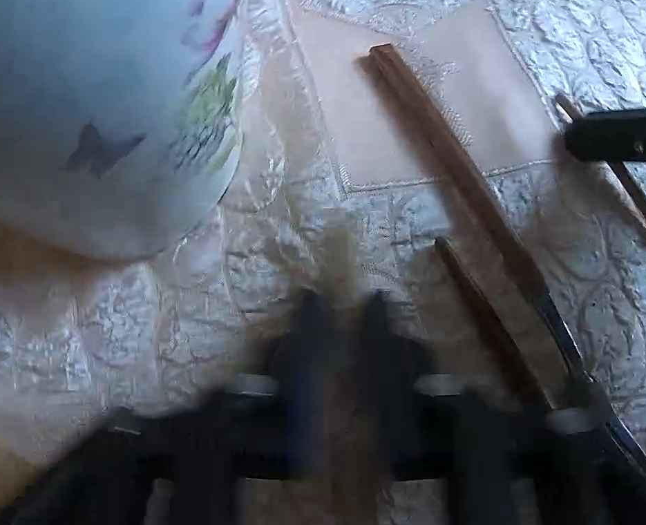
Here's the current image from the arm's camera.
Could you estimate how far the spot at pixel column 232, row 159 is from the camera? Roughly is fine.
5 in

Could you estimate how far the spot at pixel column 381, row 3 is from the camera? Roughly is fine.
6 in

Could you estimate how far the spot at pixel column 367, row 286 is from the camera? Roughly is fine.
5 in

Could you estimate how far the spot at pixel column 153, row 204 is from the camera? Roughly is fine.
4 in

Could you estimate how far the spot at pixel column 355, row 325 is from the camera? Roughly is fine.
5 in

